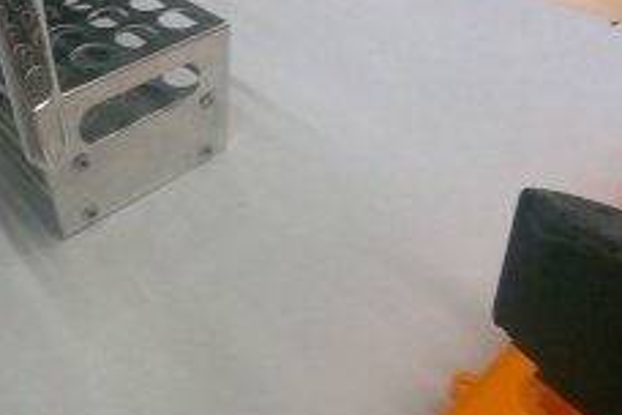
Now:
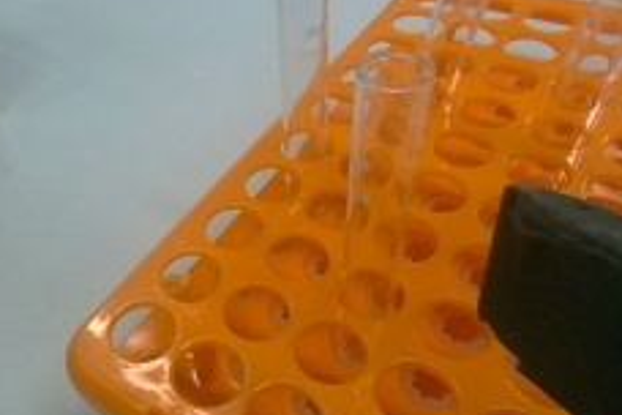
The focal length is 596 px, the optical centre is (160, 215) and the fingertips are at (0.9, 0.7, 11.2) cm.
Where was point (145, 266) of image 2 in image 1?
[495, 381]
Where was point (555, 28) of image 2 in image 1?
out of view
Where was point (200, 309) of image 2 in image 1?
out of view
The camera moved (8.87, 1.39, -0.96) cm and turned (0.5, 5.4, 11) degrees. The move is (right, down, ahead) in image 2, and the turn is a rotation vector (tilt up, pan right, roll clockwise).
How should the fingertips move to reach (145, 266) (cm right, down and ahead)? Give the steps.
Same point in image 1: (495, 381)
Lens distortion: small
Without the rotation = (495, 381) rotated by (-0.5, -5.4, -11) degrees = (450, 320)
Disparity in x = 450 - 145 = 305 px
Pixels from centre = 450 - 160 = 290 px
Depth = (focal length * move right - pixels from centre * move ahead) / disparity = (596 * 8.87 - 290 * (-0.96)) / 305 = (5286.52 - (-278.4)) / 305 = 5564.92 / 305 = 18.2 cm
Right of the camera = (x - centre x) * depth / focal length = (145 - 160) * 18.2 / 596 = -0.5 cm
Down from the camera = (y - centre y) * depth / focal length = (266 - 215) * 18.2 / 596 = 1.6 cm
Offset = (right, down, depth) - fingertips = (-0.5, 1.6, 18.2) - (0.9, 0.7, 11.2) = (-1.4, 0.9, 7.0) cm
Between the fingers? no
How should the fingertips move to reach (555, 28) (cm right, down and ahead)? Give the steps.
Same point in image 1: out of view, so can't triangulate
Estimated depth ≈ 24.5 cm
Right of the camera ≈ 16.4 cm
Down from the camera ≈ -7.8 cm
Offset = (right, down, depth) - fingertips = (16.4, -7.8, 24.5) - (0.9, 0.7, 11.2) = (15.5, -8.5, 13.3) cm
Between the fingers? no
